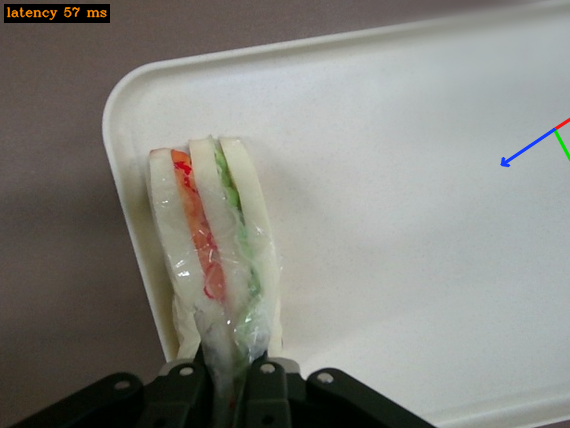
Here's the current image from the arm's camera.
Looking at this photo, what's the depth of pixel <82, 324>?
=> 21.4 centimetres
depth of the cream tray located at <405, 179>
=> 21.2 centimetres
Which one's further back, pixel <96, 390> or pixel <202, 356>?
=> Pixel <202, 356>
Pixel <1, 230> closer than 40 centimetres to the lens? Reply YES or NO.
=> YES
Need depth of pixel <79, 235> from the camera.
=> 20.3 centimetres
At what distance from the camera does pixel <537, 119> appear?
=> 21.3 centimetres
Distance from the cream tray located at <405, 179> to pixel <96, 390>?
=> 18.1 centimetres
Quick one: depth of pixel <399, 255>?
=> 22.2 centimetres
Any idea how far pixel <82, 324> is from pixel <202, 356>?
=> 12.7 centimetres
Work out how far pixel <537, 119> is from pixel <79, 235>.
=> 27.6 centimetres
